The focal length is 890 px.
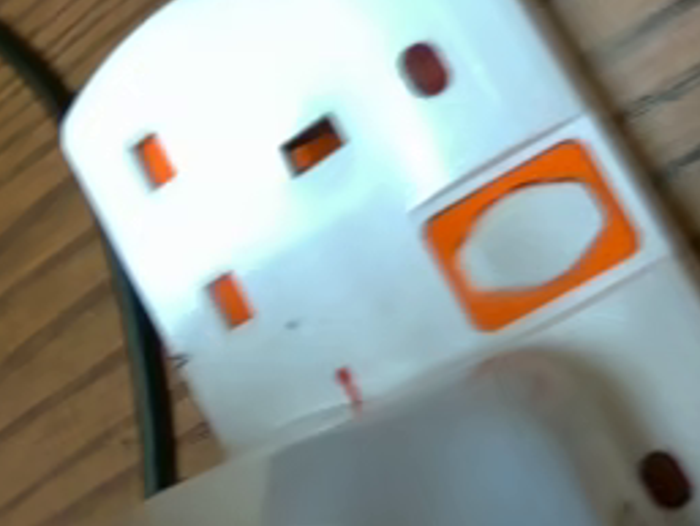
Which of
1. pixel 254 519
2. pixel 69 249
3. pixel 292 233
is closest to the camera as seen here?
pixel 254 519

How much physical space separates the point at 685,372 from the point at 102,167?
81 mm

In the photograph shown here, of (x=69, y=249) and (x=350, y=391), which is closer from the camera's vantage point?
(x=350, y=391)

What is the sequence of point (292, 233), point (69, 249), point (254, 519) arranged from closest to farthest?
point (254, 519), point (292, 233), point (69, 249)

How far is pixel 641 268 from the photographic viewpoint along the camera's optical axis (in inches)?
4.03

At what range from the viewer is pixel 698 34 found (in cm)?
11.5

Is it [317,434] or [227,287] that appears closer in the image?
[317,434]

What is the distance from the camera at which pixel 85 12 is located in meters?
0.153

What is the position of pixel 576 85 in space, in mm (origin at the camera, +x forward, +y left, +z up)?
(106, -27, 21)

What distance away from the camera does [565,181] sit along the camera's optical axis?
4.08 inches

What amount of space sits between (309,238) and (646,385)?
0.143ft

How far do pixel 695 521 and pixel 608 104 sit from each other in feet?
0.177

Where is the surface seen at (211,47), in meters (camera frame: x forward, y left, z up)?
(0.114, 0.018, 0.028)

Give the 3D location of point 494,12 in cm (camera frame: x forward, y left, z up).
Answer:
(10.4, -1.7, 2.9)

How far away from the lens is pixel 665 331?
0.102m

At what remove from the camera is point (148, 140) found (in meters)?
0.121

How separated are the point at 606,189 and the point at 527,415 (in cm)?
3.2

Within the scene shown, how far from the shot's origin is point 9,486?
0.180 m

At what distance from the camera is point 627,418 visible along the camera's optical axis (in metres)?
0.102

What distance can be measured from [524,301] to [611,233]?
0.041ft

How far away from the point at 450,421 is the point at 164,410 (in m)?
0.088

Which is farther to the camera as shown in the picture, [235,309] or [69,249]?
[69,249]

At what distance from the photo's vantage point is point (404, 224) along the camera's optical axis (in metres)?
0.107
